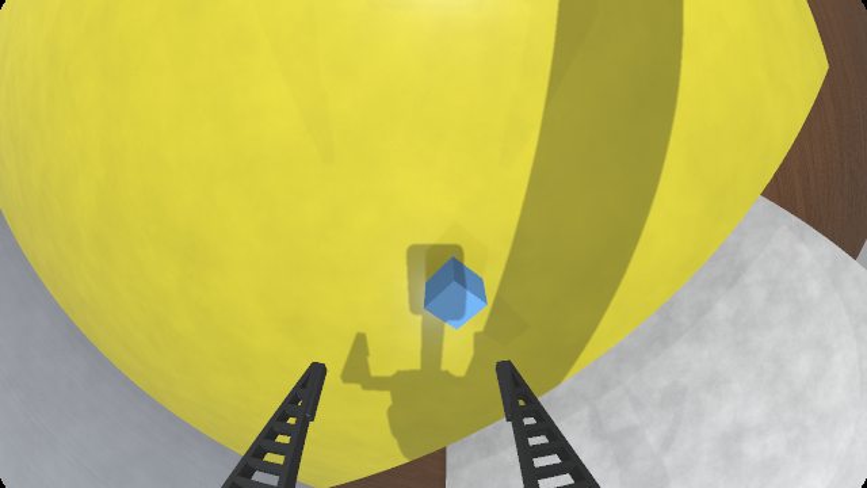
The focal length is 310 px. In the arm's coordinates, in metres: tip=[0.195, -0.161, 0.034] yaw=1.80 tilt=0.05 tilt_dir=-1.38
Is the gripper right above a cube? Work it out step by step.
Cube: at (454, 293)
Spot straight below the gripper: (419, 273)
Offset right in the image ≈ 0.021 m
Offset up in the image ≈ 0.004 m
Image right, in the arm's axes = (cos(yaw), sin(yaw)) = (cos(1.80), sin(1.80)) = (-0.227, 0.974)
Image up, in the arm's axes = (-sin(yaw), cos(yaw)) = (-0.974, -0.227)
Move = offset right × image right + offset up × image up = 0.021 × (-0.227, 0.974) + 0.004 × (-0.974, -0.227) = (-0.009, 0.020) m
Target = tip + move = (0.195, -0.161) + (-0.009, 0.020) = (0.186, -0.141) m
Length of the move = √((-0.009)² + 0.020²) = 0.022 m
Lined up (within 0.02 m)? 0.022 ≥ 0.02, so no
